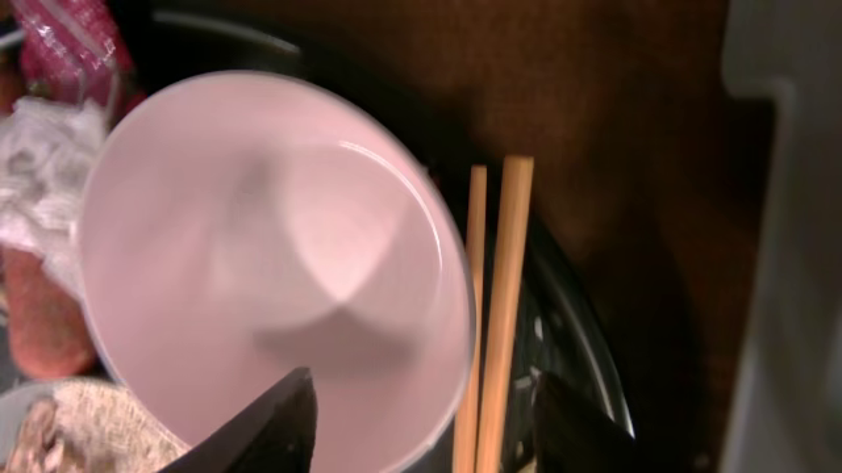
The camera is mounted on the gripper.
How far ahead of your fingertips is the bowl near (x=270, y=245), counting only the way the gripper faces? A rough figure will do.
Around 70 millimeters.
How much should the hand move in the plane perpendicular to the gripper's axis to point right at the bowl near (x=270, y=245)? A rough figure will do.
55 millimeters left, 2 millimeters up.
